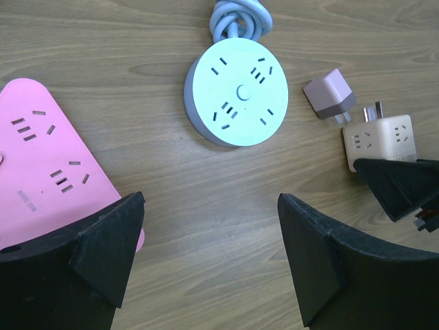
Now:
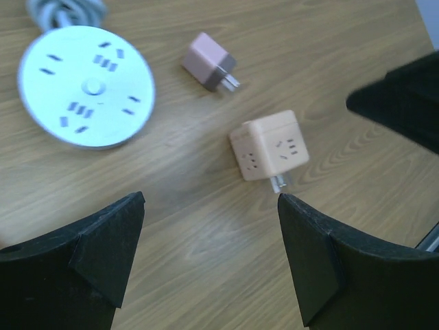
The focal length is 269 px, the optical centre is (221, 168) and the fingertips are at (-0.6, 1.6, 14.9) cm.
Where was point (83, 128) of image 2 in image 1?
[227, 126]
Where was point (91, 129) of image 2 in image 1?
[232, 128]
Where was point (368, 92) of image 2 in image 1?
out of view
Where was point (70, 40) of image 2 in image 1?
[239, 50]
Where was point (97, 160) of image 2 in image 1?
[219, 154]
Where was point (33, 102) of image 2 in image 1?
[197, 93]
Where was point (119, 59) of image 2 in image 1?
[269, 75]
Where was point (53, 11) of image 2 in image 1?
[230, 21]
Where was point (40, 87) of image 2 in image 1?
[207, 83]
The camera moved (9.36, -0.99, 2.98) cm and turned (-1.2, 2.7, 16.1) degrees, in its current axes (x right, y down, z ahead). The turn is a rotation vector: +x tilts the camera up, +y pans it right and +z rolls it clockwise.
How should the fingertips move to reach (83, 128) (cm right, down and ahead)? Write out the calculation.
In image 1: (227, 126)
Lens distortion: small
Without the rotation = (227, 126) rotated by (1.2, -2.7, -16.1) degrees = (202, 122)
Disparity in x = 202 − 83 = 119 px
Pixels from centre = 202 − 221 = -19 px
Depth = (focal length × move right − pixels from centre × move ahead) / disparity = (269 × 9.36 − (-19) × 2.98) / 119 = (2517.84 − (-56.62)) / 119 = 2574.46 / 119 = 21.6 cm
Right of the camera = (x − centre x) × depth / focal length = (83 − 221) × 21.6 / 269 = -11.1 cm
Down from the camera = (y − centre y) × depth / focal length = (128 − 168) × 21.6 / 269 = -3.2 cm
From the fingertips = (right, down, depth) − fingertips = (-11.1, -3.2, 21.6) − (-0.6, 1.6, 14.9) = (-10.5, -4.8, 6.7) cm
Is that point where the fingertips would close? no
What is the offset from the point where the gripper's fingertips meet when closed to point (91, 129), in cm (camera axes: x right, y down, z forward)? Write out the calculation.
In image 1: (232, 128)
Lens distortion: small
Without the rotation = (232, 128) rotated by (1.2, -2.7, -16.1) degrees = (207, 123)
Disparity in x = 207 − 91 = 116 px
Pixels from centre = 207 − 221 = -14 px
Depth = (focal length × move right − pixels from centre × move ahead) / disparity = (269 × 9.36 − (-14) × 2.98) / 116 = (2517.84 − (-41.72)) / 116 = 2559.56 / 116 = 22.1 cm
Right of the camera = (x − centre x) × depth / focal length = (91 − 221) × 22.1 / 269 = -10.7 cm
Down from the camera = (y − centre y) × depth / focal length = (129 − 168) × 22.1 / 269 = -3.2 cm
From the fingertips = (right, down, depth) − fingertips = (-10.7, -3.2, 22.1) − (-0.6, 1.6, 14.9) = (-10.1, -4.8, 7.2) cm
Is that point where the fingertips would close? no
